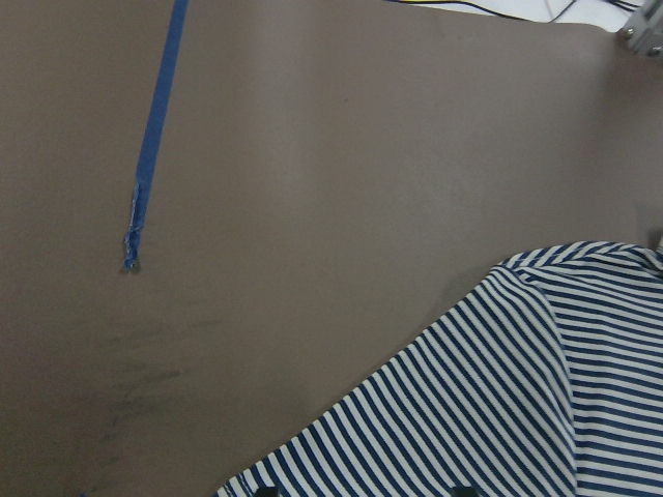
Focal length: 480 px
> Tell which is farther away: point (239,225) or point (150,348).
point (239,225)
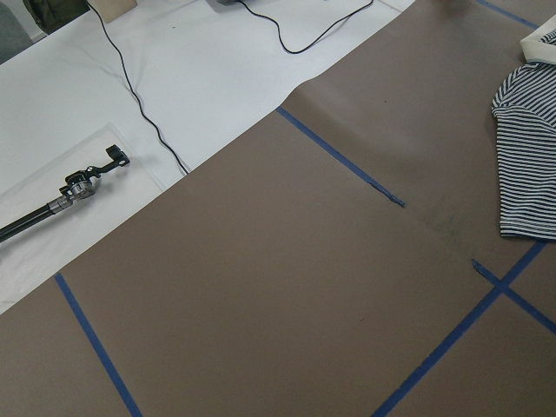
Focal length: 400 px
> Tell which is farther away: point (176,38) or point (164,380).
point (176,38)
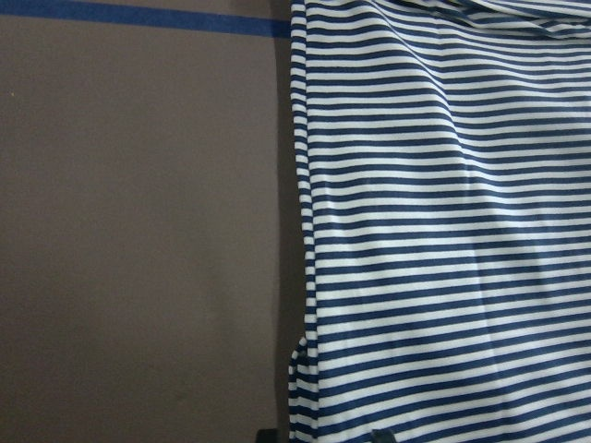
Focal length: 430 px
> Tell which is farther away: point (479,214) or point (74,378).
point (479,214)
